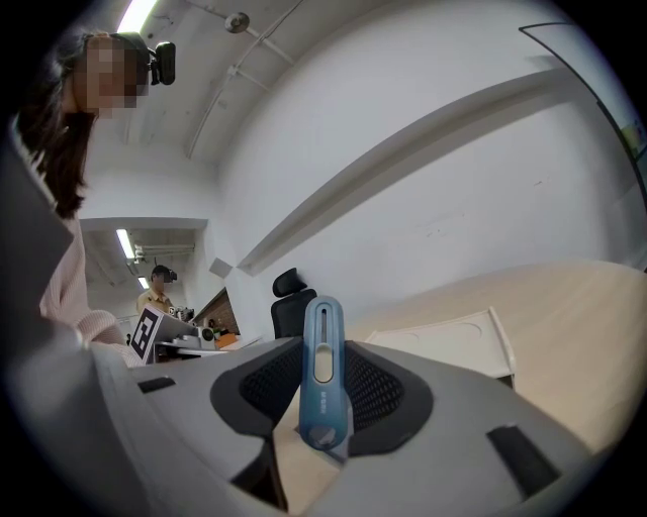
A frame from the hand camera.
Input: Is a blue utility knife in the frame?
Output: Yes
